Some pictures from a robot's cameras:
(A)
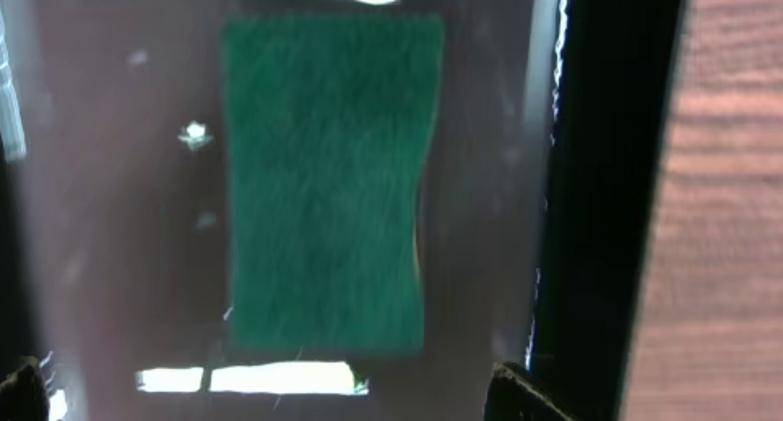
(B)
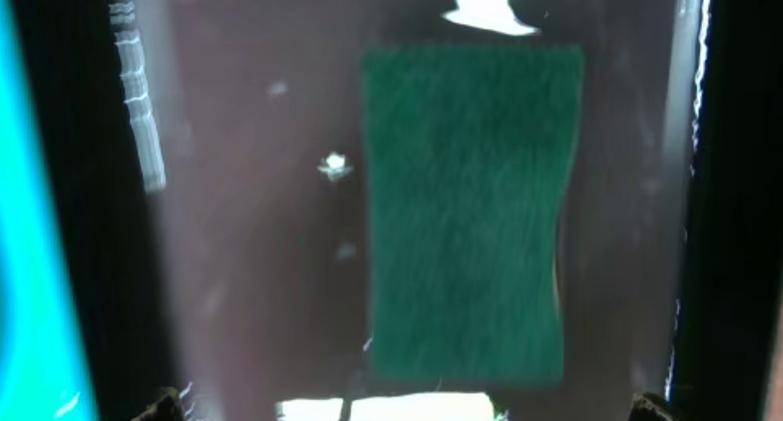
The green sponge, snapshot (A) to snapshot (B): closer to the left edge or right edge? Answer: right edge
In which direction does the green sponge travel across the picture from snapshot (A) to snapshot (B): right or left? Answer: right
